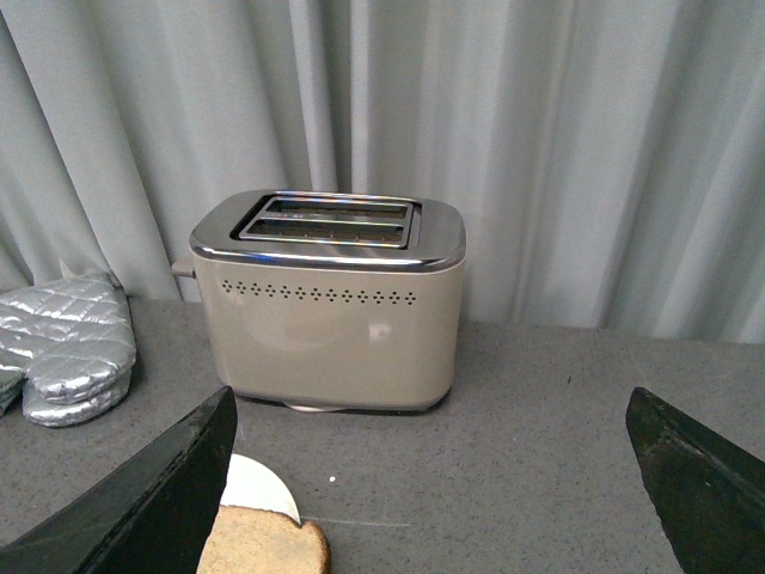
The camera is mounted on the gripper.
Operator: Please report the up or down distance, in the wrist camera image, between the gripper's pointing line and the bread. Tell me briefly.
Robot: Looks like 263 mm down.
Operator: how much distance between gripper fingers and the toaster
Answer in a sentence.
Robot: The toaster is 307 mm away.
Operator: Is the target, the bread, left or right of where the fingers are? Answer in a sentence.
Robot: It's left for the bread.
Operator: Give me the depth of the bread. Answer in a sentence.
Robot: The bread sits about 348 mm away.
